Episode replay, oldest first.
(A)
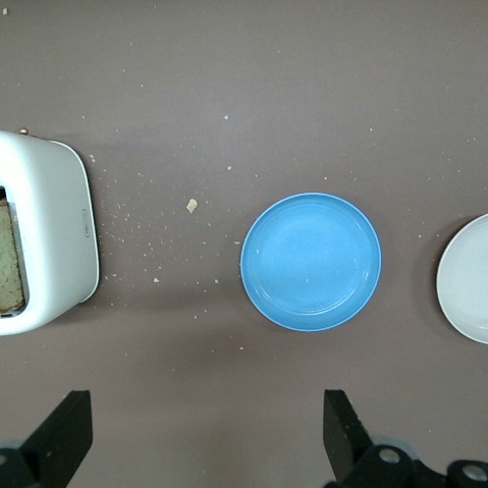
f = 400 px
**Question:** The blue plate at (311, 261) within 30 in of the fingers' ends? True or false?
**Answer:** True

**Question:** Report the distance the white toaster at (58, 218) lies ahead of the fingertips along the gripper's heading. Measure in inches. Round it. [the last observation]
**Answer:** 12 in

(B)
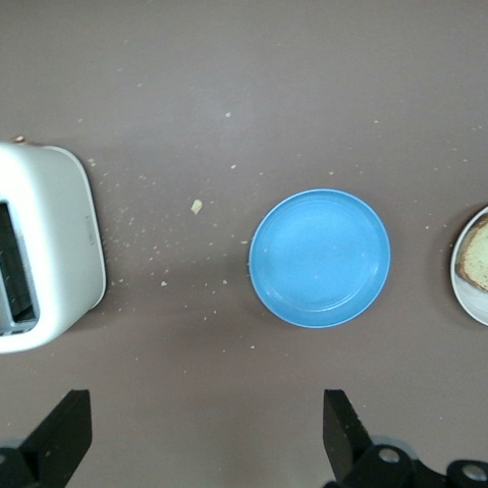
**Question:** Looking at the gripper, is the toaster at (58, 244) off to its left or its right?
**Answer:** Left

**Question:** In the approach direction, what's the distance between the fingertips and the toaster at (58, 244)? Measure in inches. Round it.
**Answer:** 10 in

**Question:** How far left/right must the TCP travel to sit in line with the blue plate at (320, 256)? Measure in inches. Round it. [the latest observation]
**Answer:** 5 in right

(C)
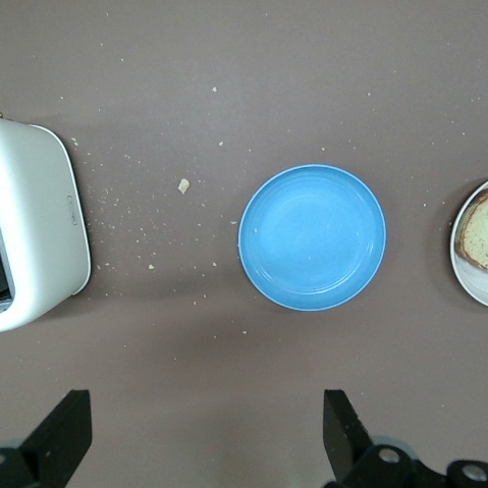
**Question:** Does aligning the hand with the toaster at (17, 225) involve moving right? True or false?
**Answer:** False

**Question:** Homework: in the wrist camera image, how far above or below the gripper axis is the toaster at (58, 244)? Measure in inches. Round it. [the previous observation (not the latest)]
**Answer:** 2 in up

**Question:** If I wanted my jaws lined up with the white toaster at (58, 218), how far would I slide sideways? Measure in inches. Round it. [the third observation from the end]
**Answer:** 8 in left

